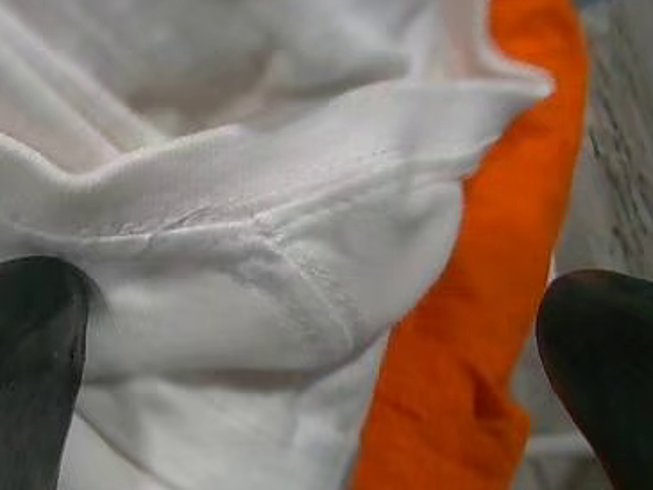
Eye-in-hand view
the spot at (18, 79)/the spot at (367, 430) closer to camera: the spot at (18, 79)
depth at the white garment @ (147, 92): 108 mm
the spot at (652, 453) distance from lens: 82 mm
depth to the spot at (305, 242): 111 mm
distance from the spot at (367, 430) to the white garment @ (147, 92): 100 mm
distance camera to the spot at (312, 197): 110 mm
